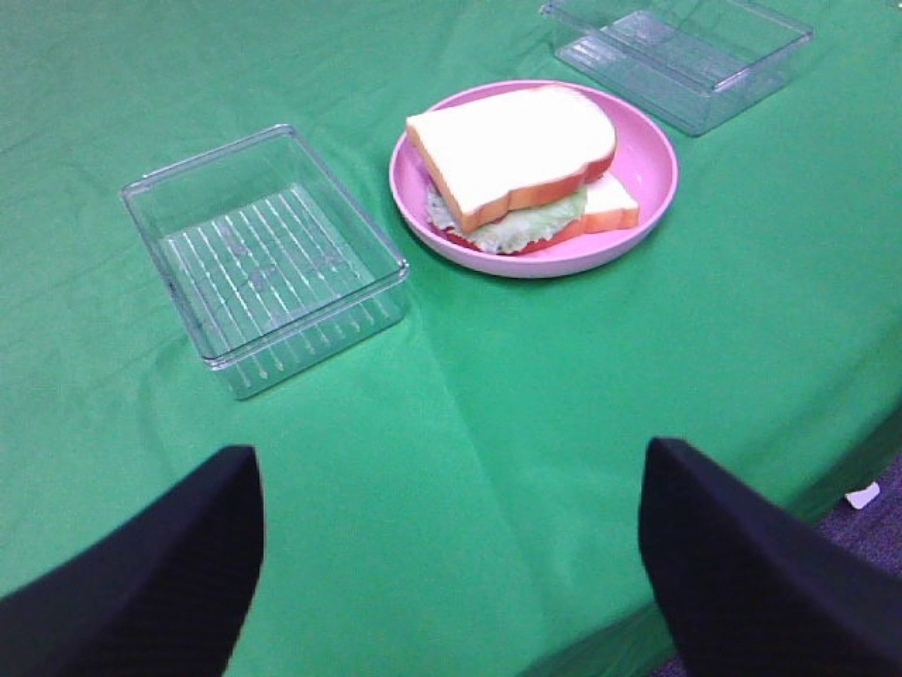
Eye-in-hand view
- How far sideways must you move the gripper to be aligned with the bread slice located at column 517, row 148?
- Right by 5.5 cm
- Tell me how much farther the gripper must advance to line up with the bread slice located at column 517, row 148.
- About 40.1 cm
